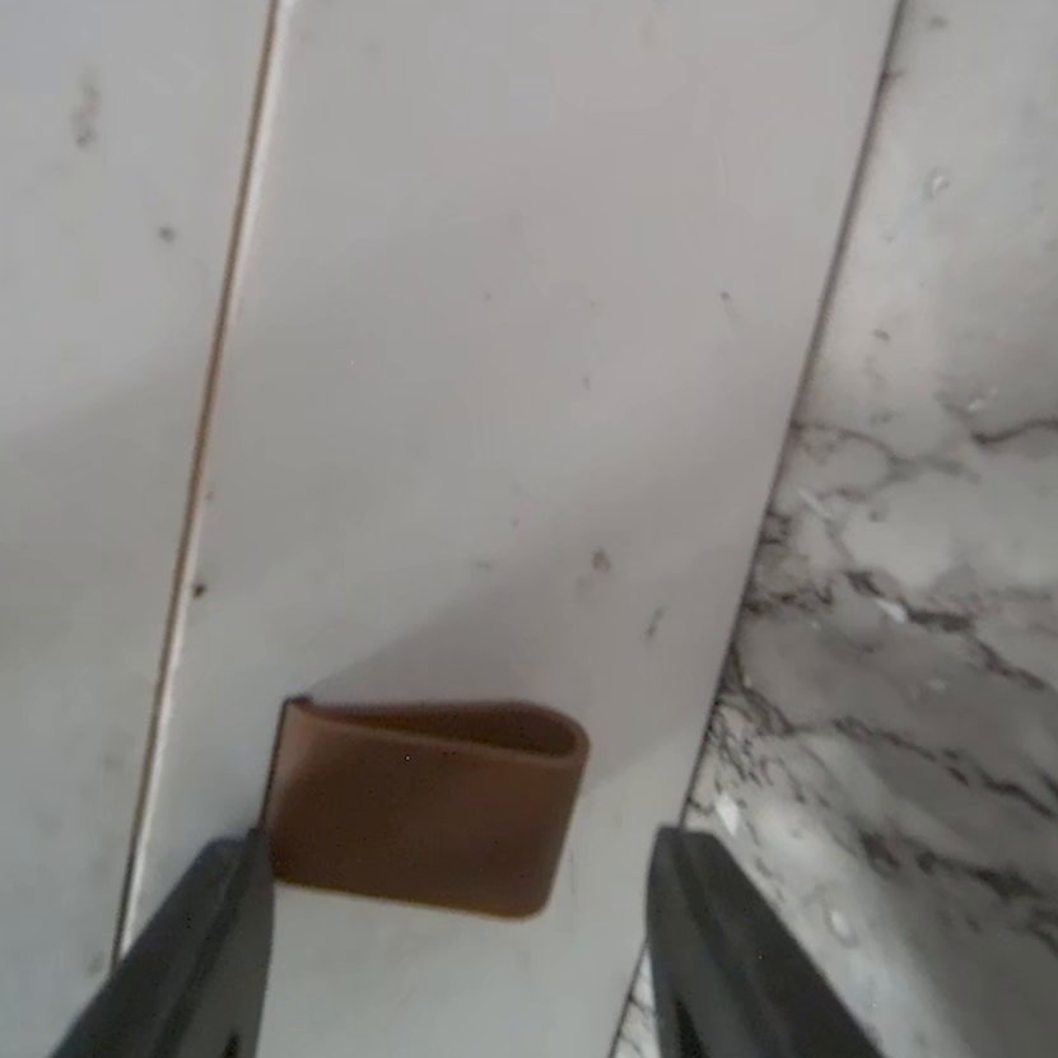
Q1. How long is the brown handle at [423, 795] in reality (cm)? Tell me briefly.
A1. About 3 cm.

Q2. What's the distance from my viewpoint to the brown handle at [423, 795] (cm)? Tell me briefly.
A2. Around 10 cm.

